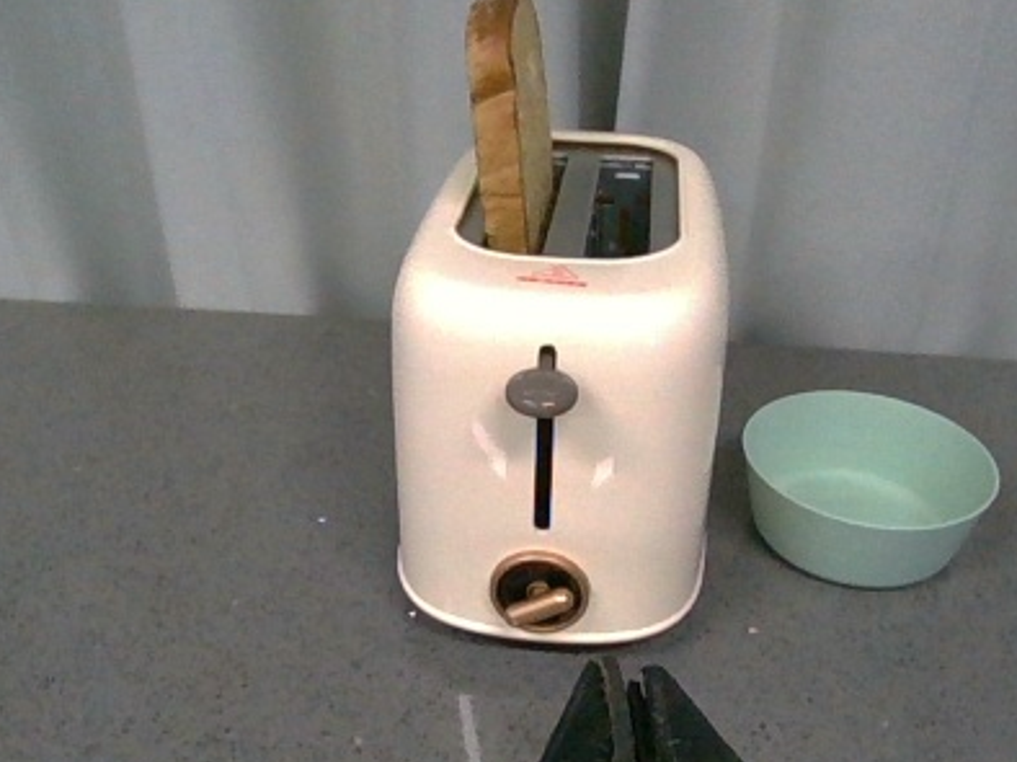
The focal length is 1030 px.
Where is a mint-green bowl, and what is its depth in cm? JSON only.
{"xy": [868, 486], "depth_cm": 54.4}
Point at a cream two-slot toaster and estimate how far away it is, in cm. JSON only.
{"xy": [553, 391], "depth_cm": 33.7}
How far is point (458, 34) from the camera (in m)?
0.591
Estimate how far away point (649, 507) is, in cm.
38.5
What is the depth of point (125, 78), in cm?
64.5
